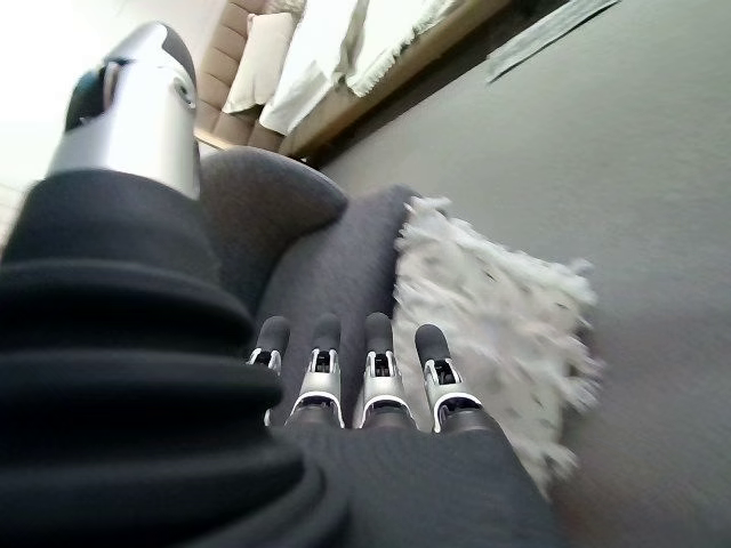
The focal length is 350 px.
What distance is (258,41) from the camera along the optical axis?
2351mm

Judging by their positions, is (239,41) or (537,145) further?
(239,41)

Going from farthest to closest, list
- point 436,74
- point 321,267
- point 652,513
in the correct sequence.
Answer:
1. point 436,74
2. point 321,267
3. point 652,513

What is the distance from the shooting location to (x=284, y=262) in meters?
1.07

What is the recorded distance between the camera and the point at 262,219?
1.03 meters

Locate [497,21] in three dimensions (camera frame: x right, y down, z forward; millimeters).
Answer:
(535, -772, 1236)

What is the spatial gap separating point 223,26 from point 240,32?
0.11 metres

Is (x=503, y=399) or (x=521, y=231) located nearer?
(x=503, y=399)

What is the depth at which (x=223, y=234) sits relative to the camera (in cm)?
108.7

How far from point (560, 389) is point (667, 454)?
0.16 meters

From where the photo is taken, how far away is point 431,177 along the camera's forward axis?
1.29m

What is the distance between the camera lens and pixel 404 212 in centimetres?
71.0

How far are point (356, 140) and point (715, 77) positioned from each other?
143.7cm

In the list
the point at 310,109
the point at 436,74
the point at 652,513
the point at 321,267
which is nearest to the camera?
the point at 652,513

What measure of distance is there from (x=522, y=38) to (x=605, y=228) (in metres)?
0.72

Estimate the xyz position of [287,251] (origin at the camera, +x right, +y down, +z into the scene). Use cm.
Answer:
(-16.0, 0.5, 108.6)

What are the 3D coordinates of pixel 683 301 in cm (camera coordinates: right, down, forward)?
(56.3, 8.7, 59.5)

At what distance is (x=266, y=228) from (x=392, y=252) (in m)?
0.49

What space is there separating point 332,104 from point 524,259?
1.40 metres

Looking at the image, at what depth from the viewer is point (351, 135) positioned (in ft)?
6.58

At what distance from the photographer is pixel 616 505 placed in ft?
1.87

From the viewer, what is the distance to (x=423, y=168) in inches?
53.34
